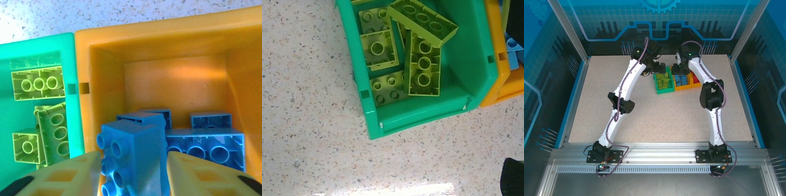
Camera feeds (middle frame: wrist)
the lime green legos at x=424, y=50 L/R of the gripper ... Right
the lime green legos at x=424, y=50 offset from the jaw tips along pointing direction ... 17.7 cm
